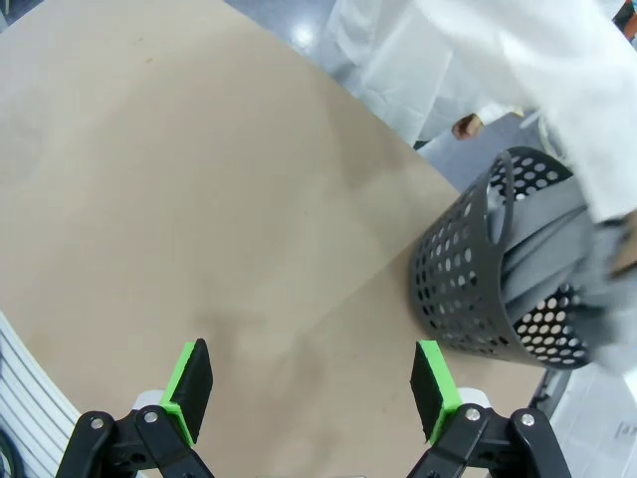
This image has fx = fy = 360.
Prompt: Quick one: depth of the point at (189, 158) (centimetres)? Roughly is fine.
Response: 45 cm from the camera.

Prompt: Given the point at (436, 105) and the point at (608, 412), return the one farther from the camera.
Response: The point at (608, 412), by depth.

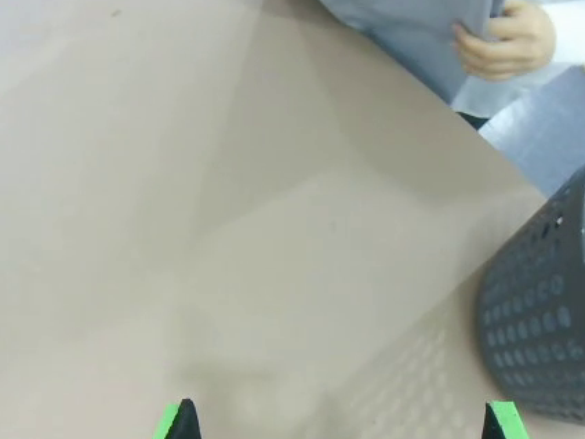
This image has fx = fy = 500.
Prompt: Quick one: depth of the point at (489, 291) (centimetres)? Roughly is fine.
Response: 42 cm from the camera.

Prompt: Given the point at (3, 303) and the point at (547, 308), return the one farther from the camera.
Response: The point at (3, 303), by depth.

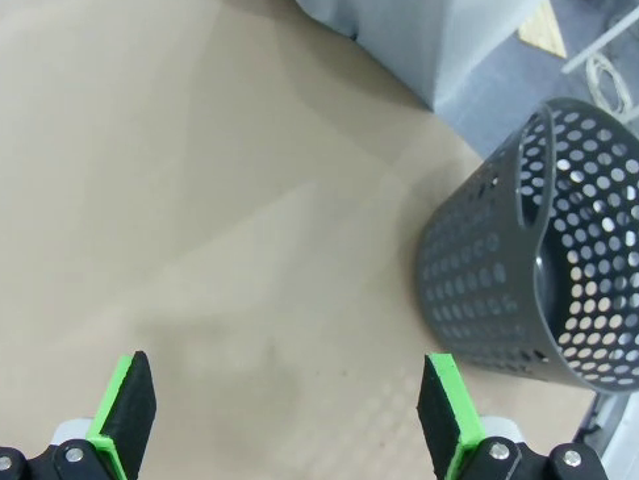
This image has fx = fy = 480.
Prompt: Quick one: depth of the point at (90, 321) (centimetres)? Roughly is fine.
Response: 38 cm from the camera.

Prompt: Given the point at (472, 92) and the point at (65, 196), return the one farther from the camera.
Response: The point at (472, 92), by depth.

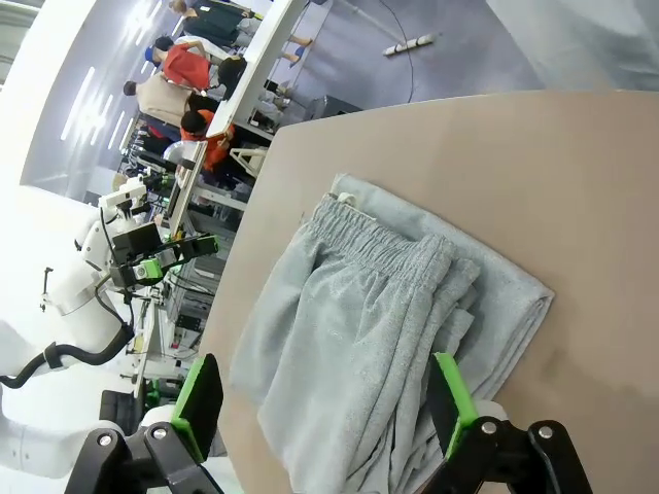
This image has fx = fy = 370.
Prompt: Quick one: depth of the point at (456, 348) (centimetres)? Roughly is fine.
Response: 24 cm from the camera.

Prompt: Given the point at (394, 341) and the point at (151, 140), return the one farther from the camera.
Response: The point at (151, 140), by depth.

